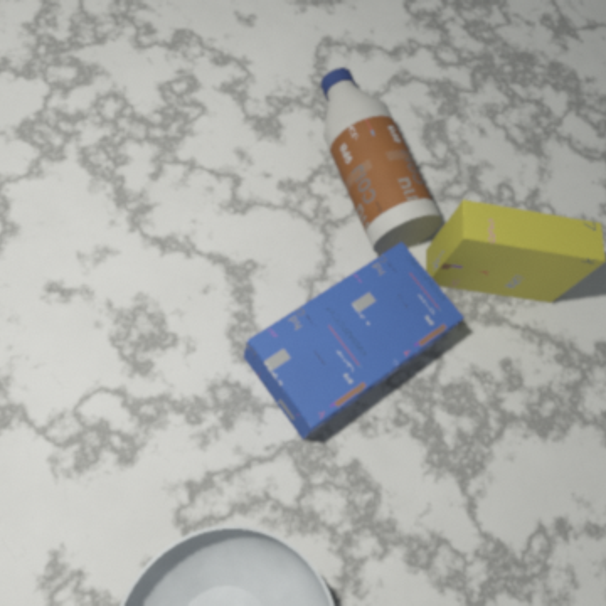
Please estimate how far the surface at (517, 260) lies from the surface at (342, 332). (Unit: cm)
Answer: 15
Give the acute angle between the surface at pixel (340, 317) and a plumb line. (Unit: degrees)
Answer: 90
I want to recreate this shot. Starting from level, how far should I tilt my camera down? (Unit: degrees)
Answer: 66
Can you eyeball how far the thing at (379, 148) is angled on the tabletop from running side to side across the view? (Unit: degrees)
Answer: 69
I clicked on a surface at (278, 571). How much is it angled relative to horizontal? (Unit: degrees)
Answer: 46
